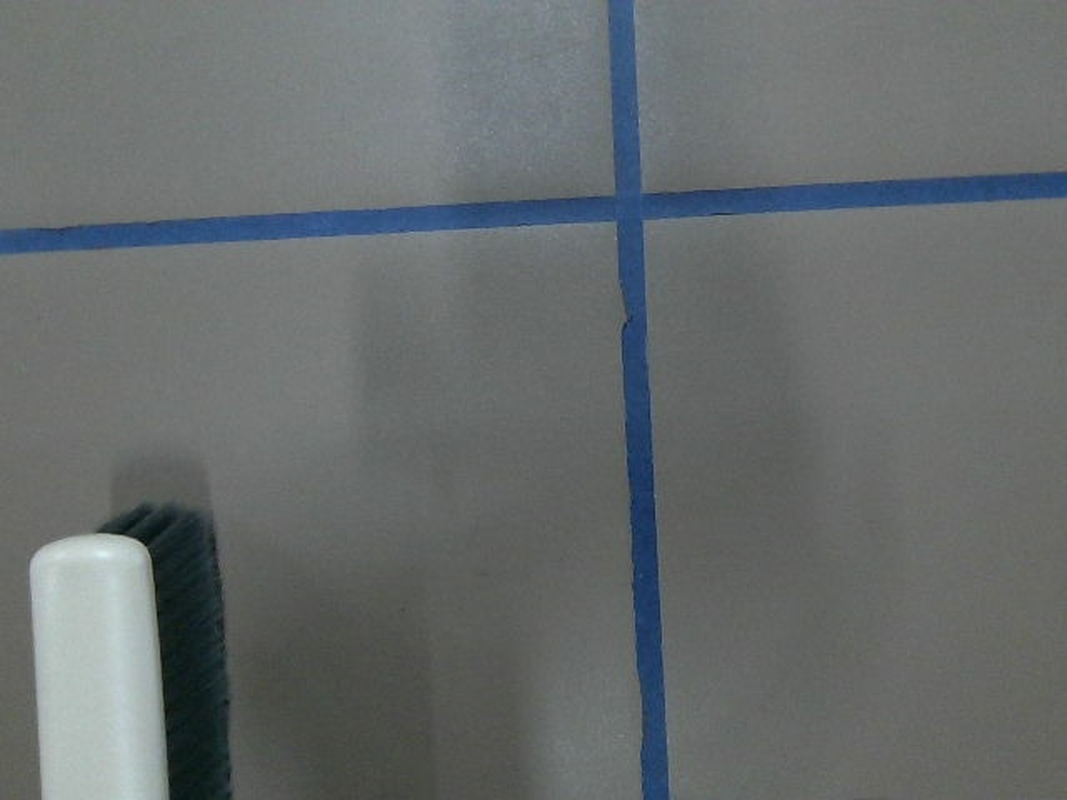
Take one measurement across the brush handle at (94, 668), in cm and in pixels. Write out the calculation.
Actual span ≈ 3.9 cm
Edges: (35, 671), (158, 665)
Span in pixels = √((158 − 35)² + (671 − 665)²) = 123 px
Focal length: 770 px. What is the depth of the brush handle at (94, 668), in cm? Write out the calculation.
Distance from the camera = focal length × actual span / span in pixels = 770 × 3.9 / 123 = 24.4 cm
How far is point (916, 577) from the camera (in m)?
0.290
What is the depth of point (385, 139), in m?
0.303
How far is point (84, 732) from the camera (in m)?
0.247
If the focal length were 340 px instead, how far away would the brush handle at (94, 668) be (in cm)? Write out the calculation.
Distance from the camera = focal length × actual span / span in pixels = 340 × 3.9 / 123 = 10.8 cm
